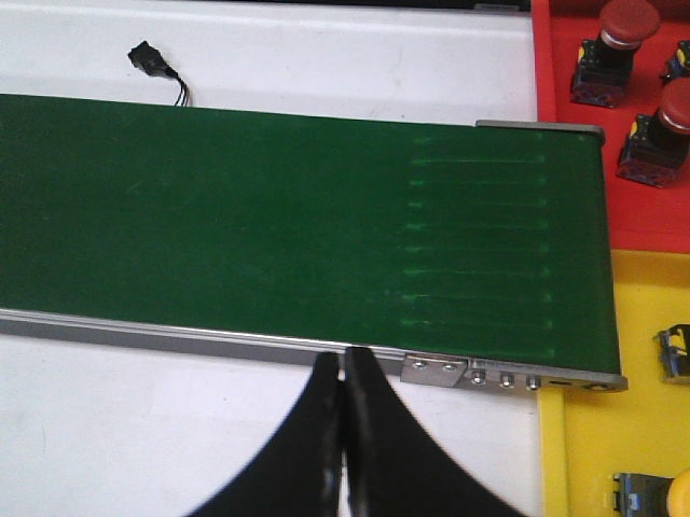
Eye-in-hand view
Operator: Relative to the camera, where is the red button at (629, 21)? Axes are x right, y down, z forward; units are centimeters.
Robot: (19.2, -15.0, 35.7)
